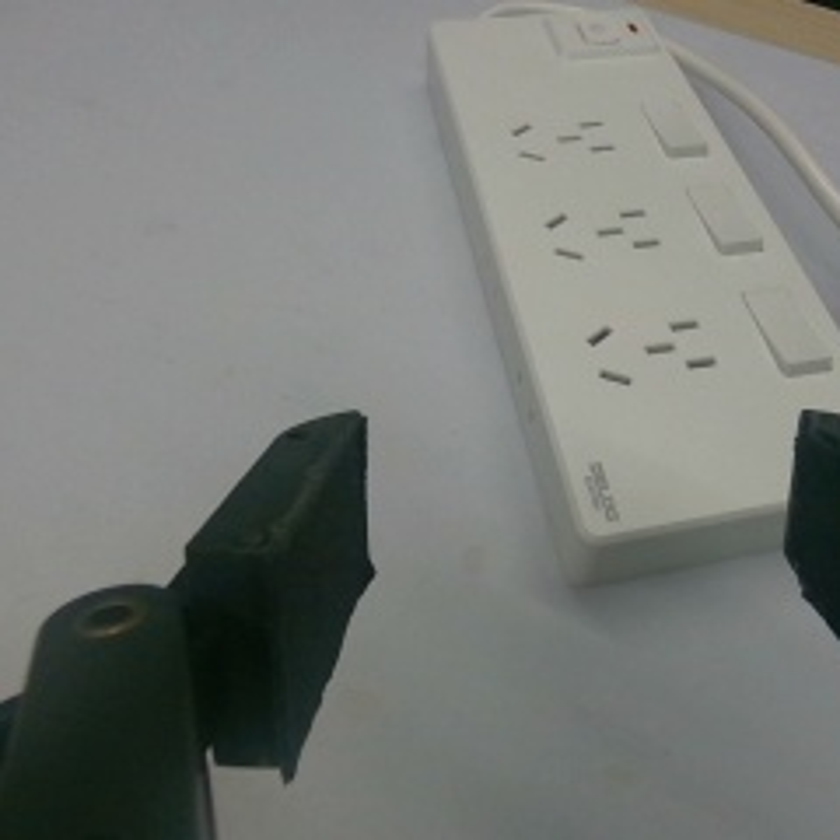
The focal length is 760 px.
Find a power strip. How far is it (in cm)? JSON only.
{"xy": [673, 348], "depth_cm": 19.7}
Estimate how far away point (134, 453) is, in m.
0.20
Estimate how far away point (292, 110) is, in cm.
28.6
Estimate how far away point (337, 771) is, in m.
0.16
